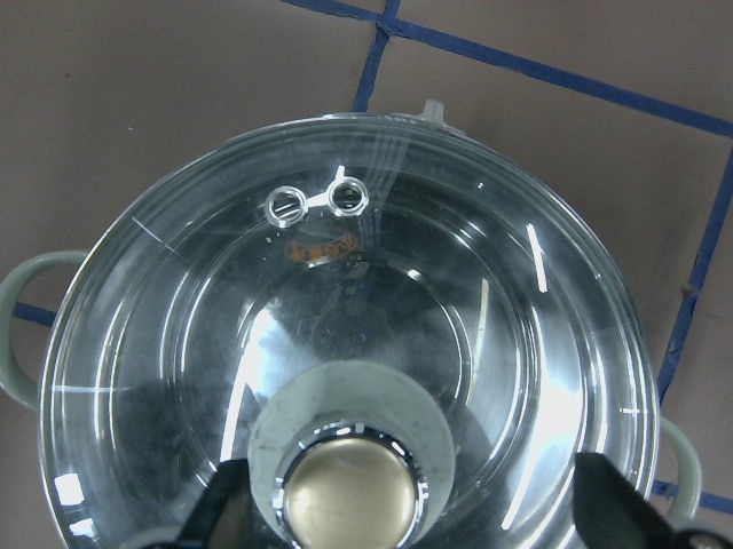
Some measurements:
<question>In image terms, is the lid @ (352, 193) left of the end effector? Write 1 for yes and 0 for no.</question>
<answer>1</answer>
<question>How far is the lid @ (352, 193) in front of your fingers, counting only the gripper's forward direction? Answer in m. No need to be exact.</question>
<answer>0.06 meters</answer>
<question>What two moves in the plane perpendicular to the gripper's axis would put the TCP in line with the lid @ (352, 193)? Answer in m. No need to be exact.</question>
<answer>left by 0.02 meters / up by 0.09 meters</answer>
